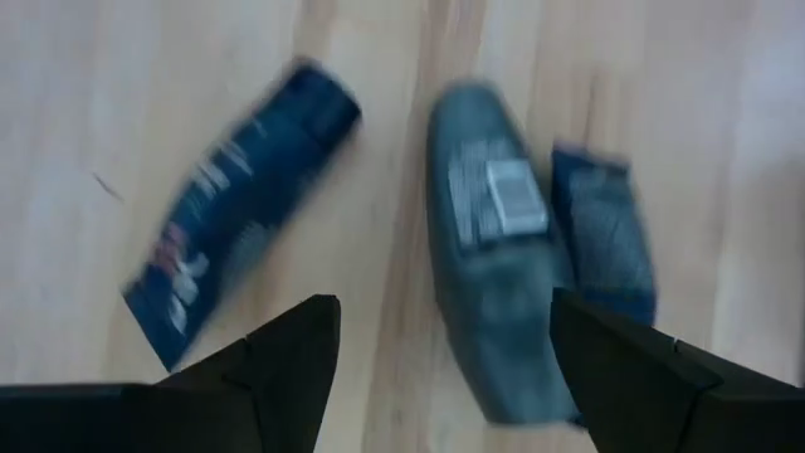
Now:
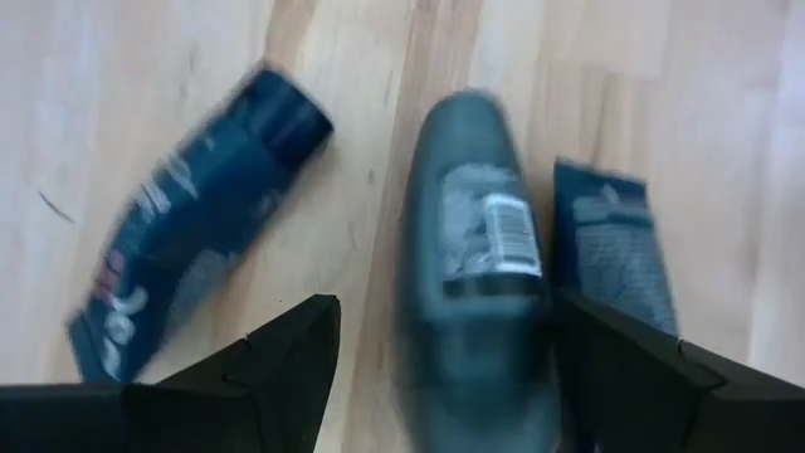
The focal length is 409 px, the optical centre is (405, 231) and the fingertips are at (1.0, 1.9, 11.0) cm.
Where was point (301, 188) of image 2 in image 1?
[332, 167]
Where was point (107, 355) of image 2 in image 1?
[174, 312]
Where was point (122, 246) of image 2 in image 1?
[181, 219]
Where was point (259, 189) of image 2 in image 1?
[300, 168]
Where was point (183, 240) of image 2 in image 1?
[234, 214]
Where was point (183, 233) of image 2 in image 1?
[236, 207]
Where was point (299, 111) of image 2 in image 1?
[334, 100]
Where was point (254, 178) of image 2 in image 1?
[296, 158]
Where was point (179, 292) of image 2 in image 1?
[231, 259]
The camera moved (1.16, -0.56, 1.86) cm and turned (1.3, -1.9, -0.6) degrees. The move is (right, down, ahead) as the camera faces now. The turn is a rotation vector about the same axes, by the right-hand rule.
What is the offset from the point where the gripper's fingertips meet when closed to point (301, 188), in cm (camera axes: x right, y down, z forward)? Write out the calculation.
Match in image 1: (332, 167)
Lens distortion: small
Corrected for the turn = (332, 167) rotated by (-1.3, 1.9, 0.6) degrees = (347, 176)
Shift in x = 347 − 301 = 46 px
Pixels from centre = 347 − 405 = -58 px
Depth = (focal length × move right − pixels from centre × move ahead) ÷ shift = (409 × 1.16 − (-58) × 1.86) ÷ 46 = (474.44 − (-107.88)) ÷ 46 = 582.32 ÷ 46 = 12.7 cm
Right of the camera = (x − centre x) × depth ÷ focal length = (301 − 405) × 12.7 ÷ 409 = -3.2 cm
Down from the camera = (y − centre y) × depth ÷ focal length = (188 − 231) × 12.7 ÷ 409 = -1.3 cm
From the fingertips = (right, down, depth) − fingertips = (-3.2, -1.3, 12.7) − (1.0, 1.9, 11.0) = (-4.2, -3.2, 1.7) cm
Between the fingers? no
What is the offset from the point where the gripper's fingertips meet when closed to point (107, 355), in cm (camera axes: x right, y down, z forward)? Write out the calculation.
Match in image 1: (174, 312)
Lens distortion: small
Corrected for the turn = (174, 312) rotated by (-1.3, 1.9, 0.6) degrees = (190, 318)
Shift in x = 190 − 107 = 83 px
Pixels from centre = 190 − 405 = -215 px
Depth = (focal length × move right − pixels from centre × move ahead) ÷ shift = (409 × 1.16 − (-215) × 1.86) ÷ 83 = (474.44 − (-399.9)) ÷ 83 = 874.34 ÷ 83 = 10.5 cm
Right of the camera ≈ -7.8 cm
Down from the camera ≈ 3.2 cm
From the fingertips = (right, down, depth) − fingertips = (-7.8, 3.2, 10.5) − (1.0, 1.9, 11.0) = (-8.8, 1.3, -0.5) cm
Between the fingers? no
